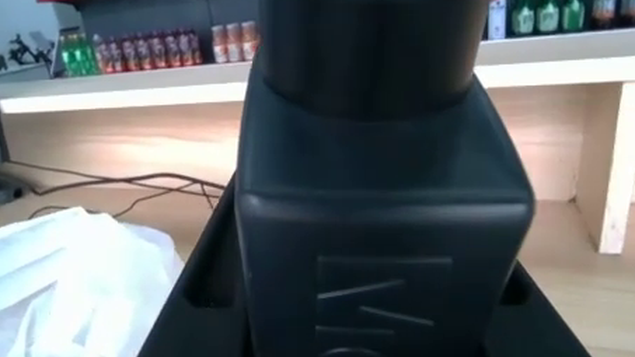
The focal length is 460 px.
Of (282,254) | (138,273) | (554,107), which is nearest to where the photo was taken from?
(282,254)

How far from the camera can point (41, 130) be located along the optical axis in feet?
2.329

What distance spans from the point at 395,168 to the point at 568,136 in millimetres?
502

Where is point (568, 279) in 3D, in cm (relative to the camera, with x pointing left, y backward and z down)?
(-21.3, -38.8, 8.6)

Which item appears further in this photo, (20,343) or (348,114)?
(20,343)

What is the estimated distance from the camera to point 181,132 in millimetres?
625

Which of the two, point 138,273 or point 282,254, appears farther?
point 138,273

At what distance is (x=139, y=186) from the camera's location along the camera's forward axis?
677 mm

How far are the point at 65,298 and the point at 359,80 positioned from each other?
0.406 m

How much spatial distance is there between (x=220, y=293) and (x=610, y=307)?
1.234 feet

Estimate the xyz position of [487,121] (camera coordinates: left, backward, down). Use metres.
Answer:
(-0.024, -0.066, -0.008)

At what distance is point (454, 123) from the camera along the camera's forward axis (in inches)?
2.56

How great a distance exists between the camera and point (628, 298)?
0.361 metres

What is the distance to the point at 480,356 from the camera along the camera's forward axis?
0.239 ft

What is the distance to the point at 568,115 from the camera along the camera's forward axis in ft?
1.569

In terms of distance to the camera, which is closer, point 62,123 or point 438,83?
point 438,83

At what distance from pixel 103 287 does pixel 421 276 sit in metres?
0.348

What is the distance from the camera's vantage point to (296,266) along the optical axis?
0.059m

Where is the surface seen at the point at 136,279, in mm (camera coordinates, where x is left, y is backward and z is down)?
(138, -342, 77)

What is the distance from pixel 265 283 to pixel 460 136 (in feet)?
0.110

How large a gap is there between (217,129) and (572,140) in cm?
42.1

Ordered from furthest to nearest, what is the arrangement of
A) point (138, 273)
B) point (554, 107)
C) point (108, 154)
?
1. point (108, 154)
2. point (554, 107)
3. point (138, 273)

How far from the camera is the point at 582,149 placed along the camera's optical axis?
0.480 metres
